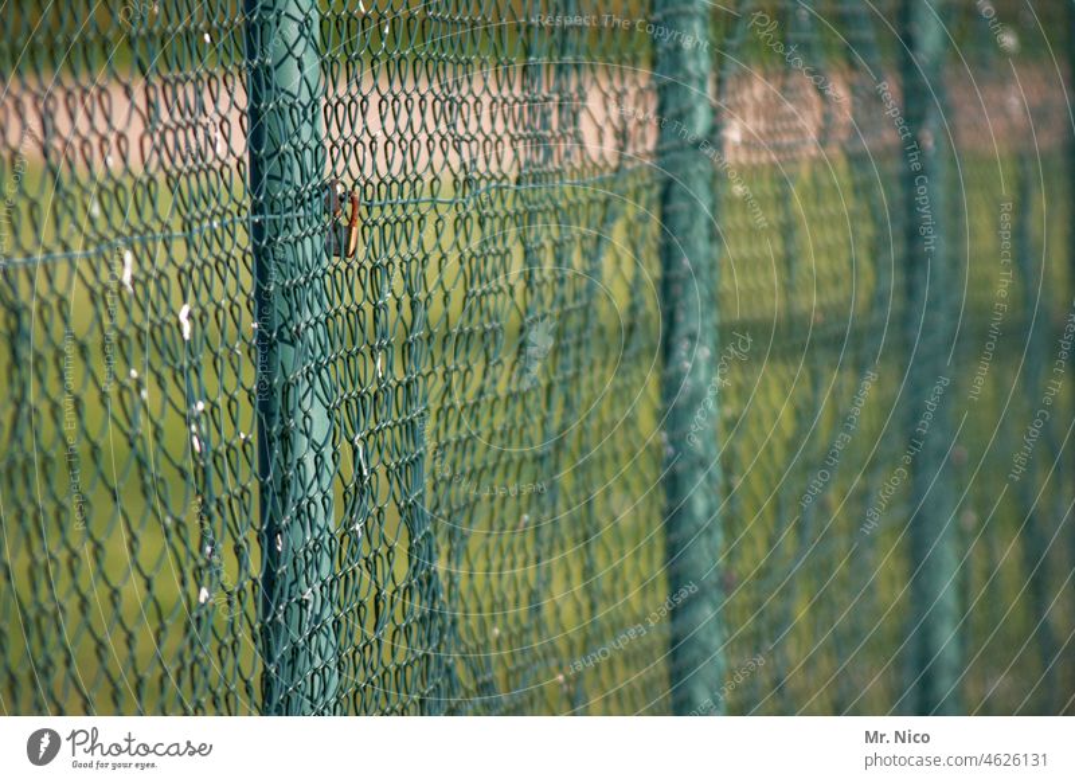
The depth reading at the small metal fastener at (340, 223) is 1.7 meters.
